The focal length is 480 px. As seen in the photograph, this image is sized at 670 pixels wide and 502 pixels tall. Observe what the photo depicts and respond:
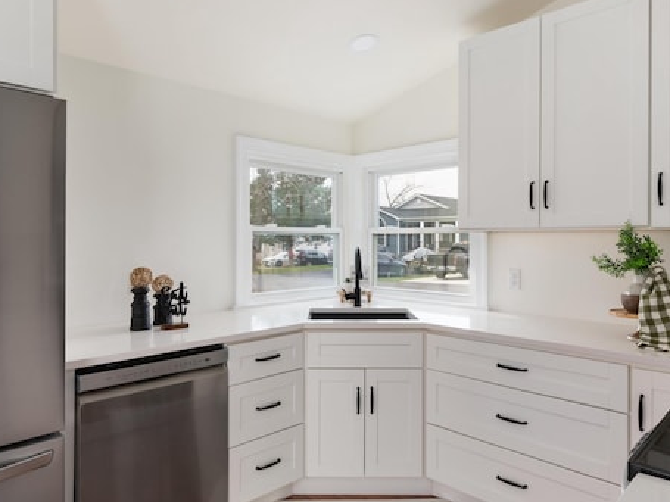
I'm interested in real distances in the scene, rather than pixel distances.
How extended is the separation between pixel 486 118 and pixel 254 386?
1.76 metres

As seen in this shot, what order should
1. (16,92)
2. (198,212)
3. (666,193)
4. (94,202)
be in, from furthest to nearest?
(198,212)
(94,202)
(666,193)
(16,92)

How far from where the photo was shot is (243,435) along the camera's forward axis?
7.29 ft

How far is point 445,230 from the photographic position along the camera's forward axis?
125 inches

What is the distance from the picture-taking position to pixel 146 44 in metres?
2.34

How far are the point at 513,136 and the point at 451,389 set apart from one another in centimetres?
128

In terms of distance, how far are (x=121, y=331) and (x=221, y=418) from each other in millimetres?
611

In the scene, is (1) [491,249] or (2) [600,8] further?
(1) [491,249]

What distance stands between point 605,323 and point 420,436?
1.10m

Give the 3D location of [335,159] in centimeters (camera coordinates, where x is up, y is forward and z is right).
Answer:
(67, 355, 0)

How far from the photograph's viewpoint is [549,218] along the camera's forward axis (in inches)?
89.0

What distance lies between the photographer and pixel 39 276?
150 cm

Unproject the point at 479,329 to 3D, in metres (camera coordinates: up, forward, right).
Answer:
(-0.37, 2.29, 0.68)

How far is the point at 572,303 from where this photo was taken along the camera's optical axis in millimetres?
2574

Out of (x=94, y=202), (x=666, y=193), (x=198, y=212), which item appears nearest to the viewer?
(x=666, y=193)

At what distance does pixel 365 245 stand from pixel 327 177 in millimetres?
587

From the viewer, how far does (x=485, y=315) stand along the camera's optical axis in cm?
274

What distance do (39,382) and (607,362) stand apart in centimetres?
203

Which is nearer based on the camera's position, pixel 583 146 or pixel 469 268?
pixel 583 146

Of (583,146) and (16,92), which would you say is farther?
(583,146)

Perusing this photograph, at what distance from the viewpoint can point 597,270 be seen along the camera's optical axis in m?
2.49

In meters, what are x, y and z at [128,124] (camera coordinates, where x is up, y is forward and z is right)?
(0.66, 2.49, -1.07)

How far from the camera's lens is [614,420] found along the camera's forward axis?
1.87m
